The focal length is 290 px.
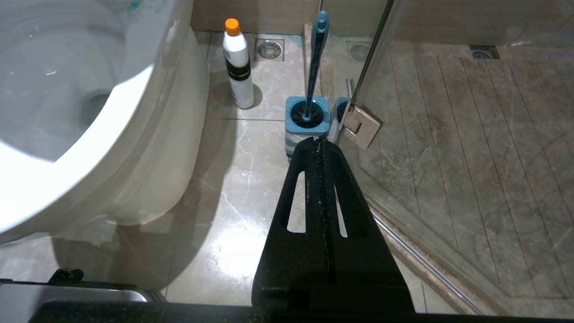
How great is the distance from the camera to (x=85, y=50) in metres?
0.542

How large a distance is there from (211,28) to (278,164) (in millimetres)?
533

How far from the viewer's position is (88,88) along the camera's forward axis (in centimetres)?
58.6

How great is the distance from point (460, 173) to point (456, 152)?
0.056m

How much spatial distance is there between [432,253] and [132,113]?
2.136 ft

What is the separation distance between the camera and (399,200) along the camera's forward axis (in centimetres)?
59.5

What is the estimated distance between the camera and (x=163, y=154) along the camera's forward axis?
563 mm

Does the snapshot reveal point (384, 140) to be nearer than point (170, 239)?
Yes

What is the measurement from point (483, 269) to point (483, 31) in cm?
51.9

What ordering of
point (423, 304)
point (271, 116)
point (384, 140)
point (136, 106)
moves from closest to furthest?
point (136, 106) → point (384, 140) → point (423, 304) → point (271, 116)

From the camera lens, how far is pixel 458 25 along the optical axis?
28.5 cm

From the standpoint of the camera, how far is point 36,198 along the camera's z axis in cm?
31.6

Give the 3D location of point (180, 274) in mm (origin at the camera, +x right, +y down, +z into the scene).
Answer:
(-242, 251, 645)

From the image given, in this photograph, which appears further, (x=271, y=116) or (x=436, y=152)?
(x=271, y=116)

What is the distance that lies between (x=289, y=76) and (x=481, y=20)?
2.208ft

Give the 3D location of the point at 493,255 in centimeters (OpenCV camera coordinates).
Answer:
(41.3, 18.6, 56.6)

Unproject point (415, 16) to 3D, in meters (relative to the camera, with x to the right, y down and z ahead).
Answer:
(0.138, -0.158, 0.308)

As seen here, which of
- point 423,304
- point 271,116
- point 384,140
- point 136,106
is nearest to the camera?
point 136,106

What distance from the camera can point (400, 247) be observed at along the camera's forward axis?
2.130ft

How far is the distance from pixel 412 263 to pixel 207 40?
2.874 feet

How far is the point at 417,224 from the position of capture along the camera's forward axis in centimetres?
62.4

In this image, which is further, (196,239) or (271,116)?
(271,116)

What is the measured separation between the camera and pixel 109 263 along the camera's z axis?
0.650 metres
